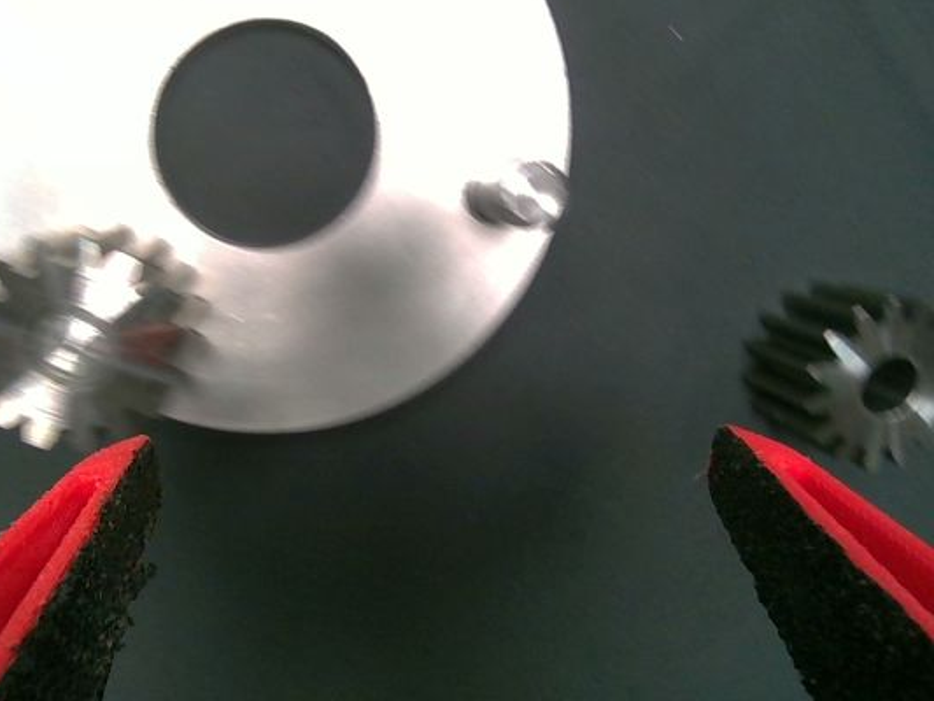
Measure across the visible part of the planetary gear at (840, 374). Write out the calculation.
True span ≈ 4.4 cm
Edges: (840, 286), (840, 454)
Span in pixels = 454 - 286 = 168 px
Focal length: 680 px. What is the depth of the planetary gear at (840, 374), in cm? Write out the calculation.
Distance = focal length × true span / span in pixels = 680 × 4.4 / 168 = 17.8 cm
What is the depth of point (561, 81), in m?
0.157
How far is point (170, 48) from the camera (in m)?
0.146
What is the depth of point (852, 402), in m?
0.166
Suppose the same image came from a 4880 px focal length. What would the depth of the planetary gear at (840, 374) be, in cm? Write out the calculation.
Distance = focal length × true span / span in pixels = 4880 × 4.4 / 168 = 127.8 cm
